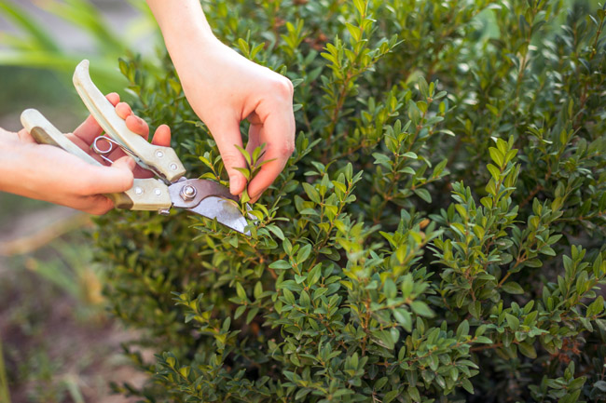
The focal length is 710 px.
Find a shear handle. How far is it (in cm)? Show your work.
Pixel: (122, 200)
Edges: (21, 114), (169, 208)
Apparent size = √((169 − 21)² + (208 − 114)²) = 175 px
True size ≈ 12.3 cm
Depth = focal length × true size ÷ apparent size = 710 × 12.3 ÷ 175 = 49.9 cm
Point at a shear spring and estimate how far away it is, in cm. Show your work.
Pixel: (124, 149)
Edges: (92, 141), (170, 182)
Apparent size = √((170 − 92)² + (182 − 141)²) = 88 px
True size ≈ 6.7 cm
Depth = focal length × true size ÷ apparent size = 710 × 6.7 ÷ 88 = 54.1 cm
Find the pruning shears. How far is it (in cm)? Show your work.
Pixel: (144, 156)
Edges: (25, 110), (247, 233)
Apparent size = √((247 − 25)² + (233 − 110)²) = 254 px
True size ≈ 18.4 cm
Depth = focal length × true size ÷ apparent size = 710 × 18.4 ÷ 254 = 51.4 cm
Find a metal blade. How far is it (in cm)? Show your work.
Pixel: (208, 202)
Edges: (172, 184), (247, 222)
Apparent size = √((247 − 172)² + (222 − 184)²) = 84 px
True size ≈ 6.1 cm
Depth = focal length × true size ÷ apparent size = 710 × 6.1 ÷ 84 = 51.6 cm
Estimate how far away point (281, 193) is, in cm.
51.6
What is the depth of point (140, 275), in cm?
64.1
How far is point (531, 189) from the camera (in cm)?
55.4
